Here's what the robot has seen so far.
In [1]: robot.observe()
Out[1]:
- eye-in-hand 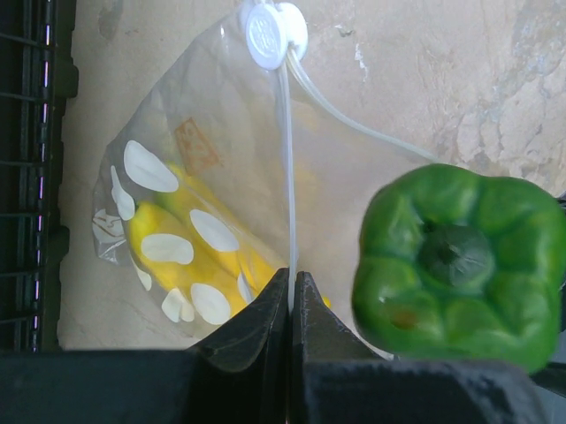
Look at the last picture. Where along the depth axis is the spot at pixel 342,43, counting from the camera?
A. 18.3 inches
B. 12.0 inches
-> B. 12.0 inches
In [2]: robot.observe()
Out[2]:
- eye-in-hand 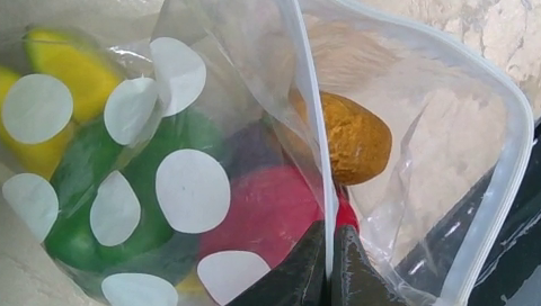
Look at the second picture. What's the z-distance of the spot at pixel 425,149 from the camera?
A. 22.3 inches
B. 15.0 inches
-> B. 15.0 inches
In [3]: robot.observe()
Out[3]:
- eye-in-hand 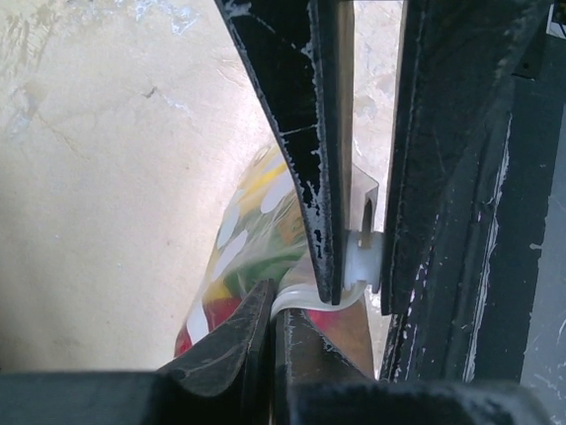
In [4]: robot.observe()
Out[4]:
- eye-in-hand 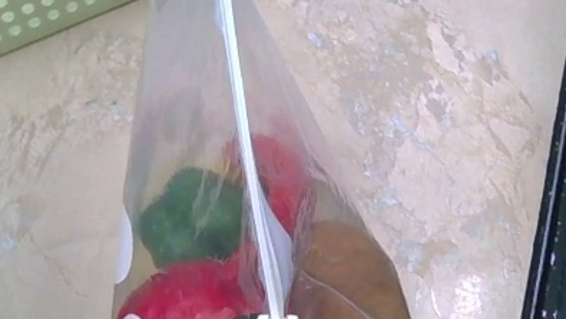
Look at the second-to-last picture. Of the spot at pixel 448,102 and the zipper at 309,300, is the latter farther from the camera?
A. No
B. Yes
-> B. Yes
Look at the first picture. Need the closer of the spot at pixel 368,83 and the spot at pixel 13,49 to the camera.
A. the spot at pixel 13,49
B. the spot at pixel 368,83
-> A. the spot at pixel 13,49
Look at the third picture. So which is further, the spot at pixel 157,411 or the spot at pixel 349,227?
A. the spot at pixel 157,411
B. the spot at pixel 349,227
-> B. the spot at pixel 349,227
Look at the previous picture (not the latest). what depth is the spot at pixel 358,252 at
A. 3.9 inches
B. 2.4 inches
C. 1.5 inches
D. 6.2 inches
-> A. 3.9 inches
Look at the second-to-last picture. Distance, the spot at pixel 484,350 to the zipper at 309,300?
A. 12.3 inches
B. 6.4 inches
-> A. 12.3 inches
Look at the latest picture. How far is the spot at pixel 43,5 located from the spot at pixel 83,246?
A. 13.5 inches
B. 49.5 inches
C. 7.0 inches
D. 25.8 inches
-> C. 7.0 inches
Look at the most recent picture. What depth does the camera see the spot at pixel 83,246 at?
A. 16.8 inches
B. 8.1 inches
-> A. 16.8 inches
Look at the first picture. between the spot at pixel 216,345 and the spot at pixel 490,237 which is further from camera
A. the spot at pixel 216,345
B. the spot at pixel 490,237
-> B. the spot at pixel 490,237
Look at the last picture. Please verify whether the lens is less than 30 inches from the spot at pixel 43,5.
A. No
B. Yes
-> B. Yes
